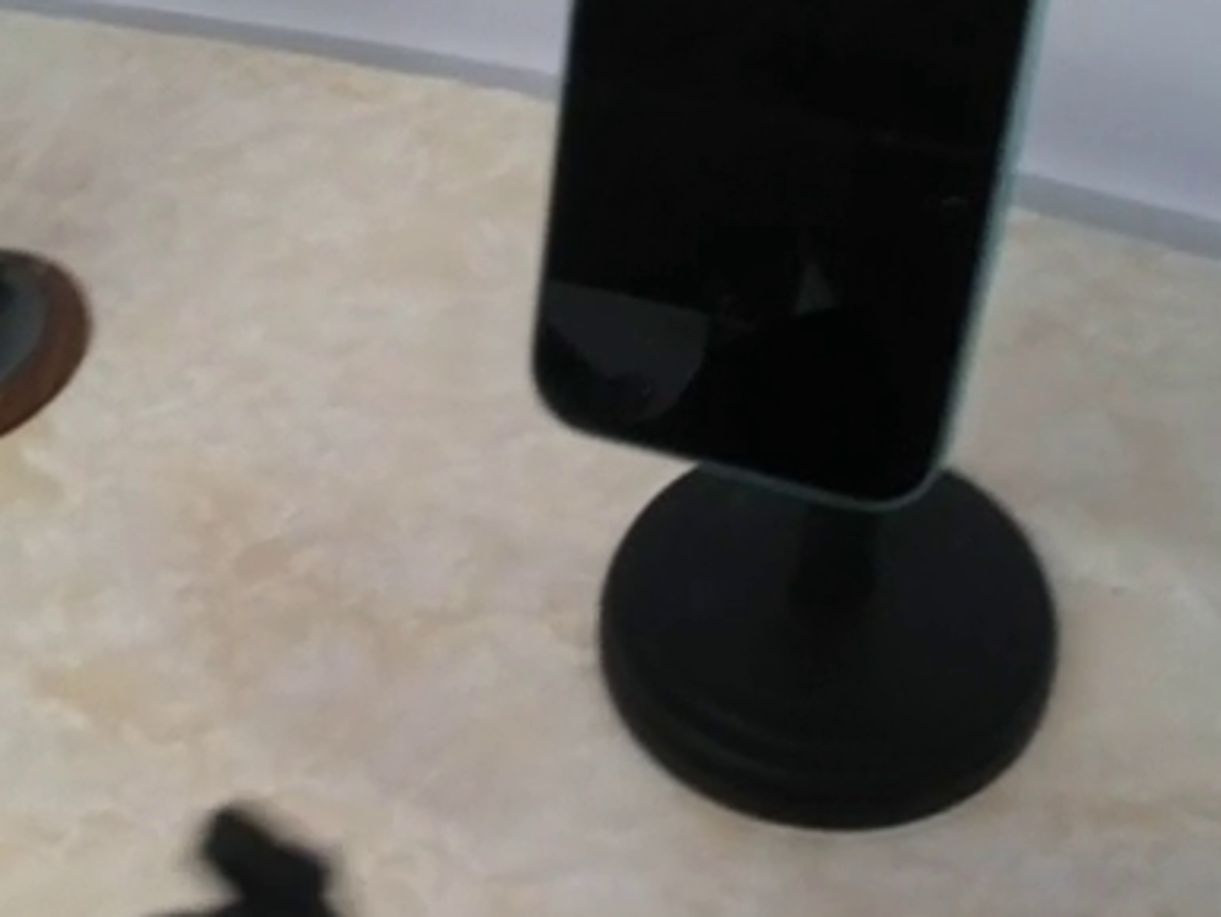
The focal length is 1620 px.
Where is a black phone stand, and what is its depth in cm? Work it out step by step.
Pixel: (835, 671)
Opposite edges: (600, 645), (1056, 657)
Span in the image = √((1056 - 600)² + (657 - 645)²) = 456 px
True span ≈ 11.0 cm
Depth = focal length × true span / span in the image = 1620 × 11.0 / 456 = 39.1 cm
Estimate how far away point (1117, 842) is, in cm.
35.3
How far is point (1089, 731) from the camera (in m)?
0.371
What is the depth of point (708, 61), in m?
0.231
